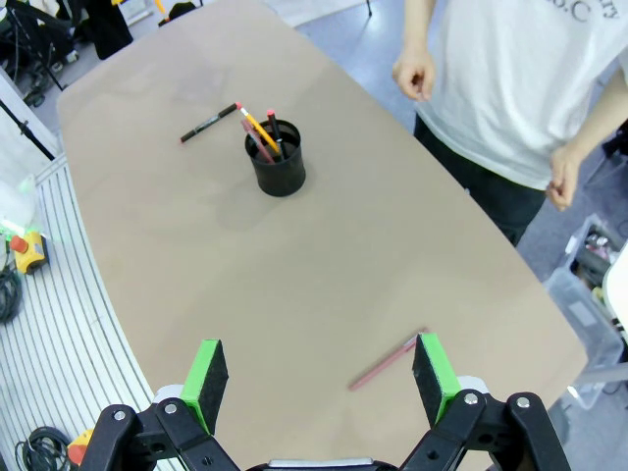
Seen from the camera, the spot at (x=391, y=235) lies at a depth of 0.547 metres.
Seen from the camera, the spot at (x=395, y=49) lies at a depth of 2.021 metres.
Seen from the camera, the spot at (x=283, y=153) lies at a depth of 0.537 metres.
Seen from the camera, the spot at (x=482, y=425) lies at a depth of 0.093 metres.
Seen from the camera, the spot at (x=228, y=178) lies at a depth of 0.597 metres.
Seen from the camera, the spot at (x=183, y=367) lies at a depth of 0.488 metres.
